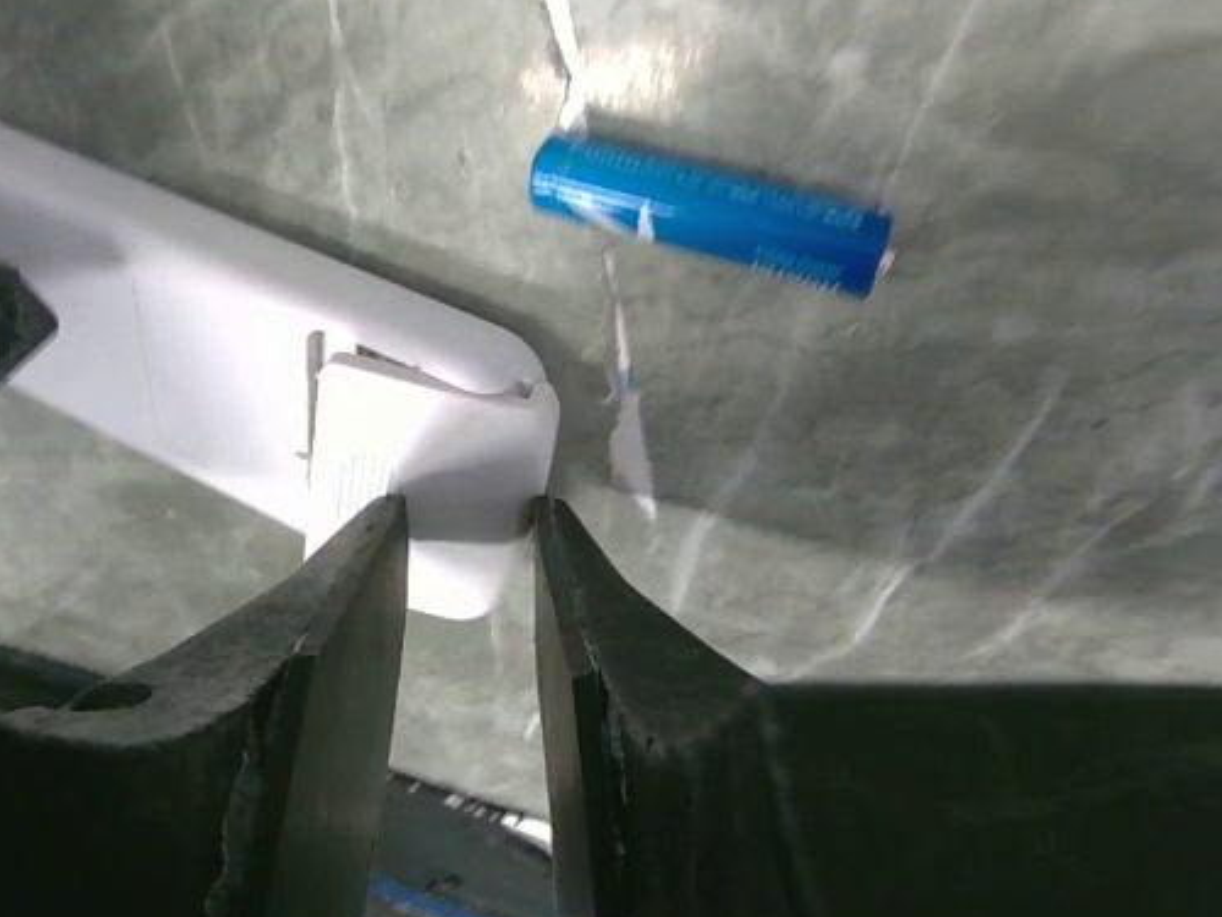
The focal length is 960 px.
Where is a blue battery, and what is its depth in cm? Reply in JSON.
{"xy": [790, 231], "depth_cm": 11.0}
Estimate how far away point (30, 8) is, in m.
0.16
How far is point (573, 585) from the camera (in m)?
0.10
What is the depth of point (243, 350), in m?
0.15
